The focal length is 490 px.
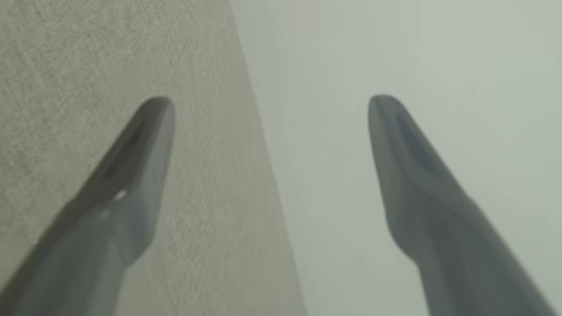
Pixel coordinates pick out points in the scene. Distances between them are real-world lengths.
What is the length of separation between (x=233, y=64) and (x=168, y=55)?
10.6 cm

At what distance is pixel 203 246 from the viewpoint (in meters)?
0.303

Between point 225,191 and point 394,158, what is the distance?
0.848 ft

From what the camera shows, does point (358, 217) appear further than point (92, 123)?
Yes

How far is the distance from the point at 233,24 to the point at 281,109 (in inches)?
13.14

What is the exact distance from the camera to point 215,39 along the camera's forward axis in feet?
1.117

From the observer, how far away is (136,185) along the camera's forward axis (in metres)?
0.083

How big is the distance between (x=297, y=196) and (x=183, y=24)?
0.532m

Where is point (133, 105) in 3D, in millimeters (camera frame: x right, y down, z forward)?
(-71, -25, 234)

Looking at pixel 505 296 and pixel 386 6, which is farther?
pixel 386 6

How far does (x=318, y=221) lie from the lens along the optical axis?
821mm

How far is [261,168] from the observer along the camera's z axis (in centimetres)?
42.6

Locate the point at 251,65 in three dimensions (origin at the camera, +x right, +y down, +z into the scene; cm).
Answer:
(-4.3, -13.0, 67.2)

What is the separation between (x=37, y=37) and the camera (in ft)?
0.573

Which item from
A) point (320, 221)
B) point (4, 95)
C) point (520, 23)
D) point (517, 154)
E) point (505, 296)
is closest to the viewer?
point (505, 296)

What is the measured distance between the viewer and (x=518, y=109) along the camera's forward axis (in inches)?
25.83

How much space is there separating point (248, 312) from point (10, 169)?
0.786 feet

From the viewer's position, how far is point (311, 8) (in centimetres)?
61.0

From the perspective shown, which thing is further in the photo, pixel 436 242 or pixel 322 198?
pixel 322 198

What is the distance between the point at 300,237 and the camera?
84.1cm

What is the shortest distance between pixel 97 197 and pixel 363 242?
0.784 meters

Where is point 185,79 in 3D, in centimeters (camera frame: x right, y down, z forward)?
(-5.7, -4.7, 28.8)

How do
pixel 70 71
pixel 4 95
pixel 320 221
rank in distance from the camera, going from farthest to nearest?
pixel 320 221 → pixel 70 71 → pixel 4 95
